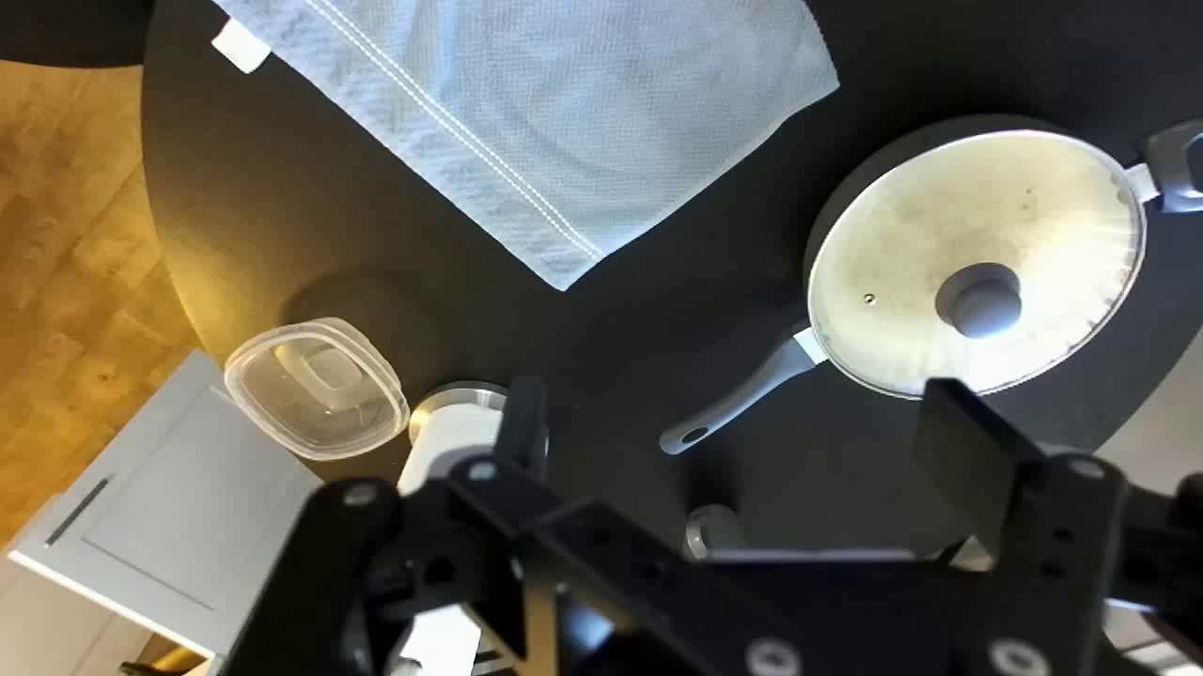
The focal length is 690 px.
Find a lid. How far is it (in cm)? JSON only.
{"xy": [978, 230], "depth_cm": 63.5}
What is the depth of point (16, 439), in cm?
232.7
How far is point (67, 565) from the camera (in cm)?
140.6
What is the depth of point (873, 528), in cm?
89.7
